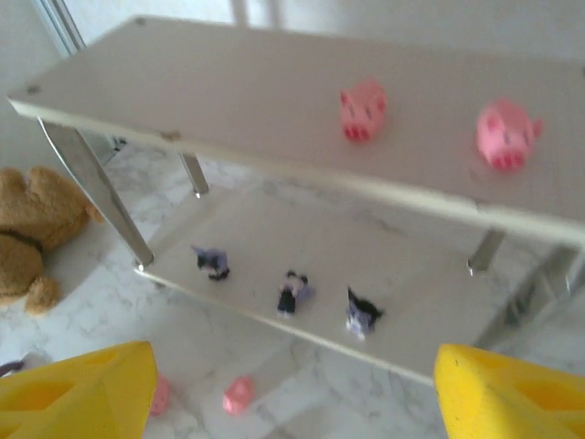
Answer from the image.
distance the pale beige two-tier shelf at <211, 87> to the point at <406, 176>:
7 inches
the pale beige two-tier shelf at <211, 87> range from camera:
12 inches
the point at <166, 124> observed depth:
11 inches
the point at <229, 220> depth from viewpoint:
23 inches
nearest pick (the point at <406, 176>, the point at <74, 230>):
the point at <406, 176>
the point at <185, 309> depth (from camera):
22 inches
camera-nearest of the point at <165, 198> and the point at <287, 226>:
the point at <287, 226>
